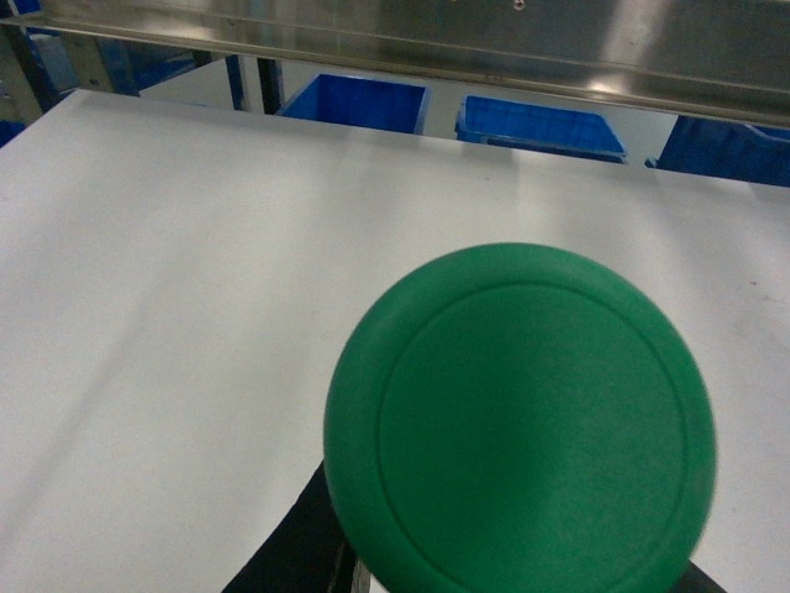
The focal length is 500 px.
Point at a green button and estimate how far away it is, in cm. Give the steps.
Location: (521, 426)
Edge pixels: (325, 418), (712, 418)
Size in the image = 712 − 325 = 387 px
True size ≈ 5.3 cm
Depth = focal length × true size / size in the image = 500 × 5.3 / 387 = 6.8 cm
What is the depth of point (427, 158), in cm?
52.9
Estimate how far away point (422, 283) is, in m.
0.069
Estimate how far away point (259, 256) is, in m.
0.409
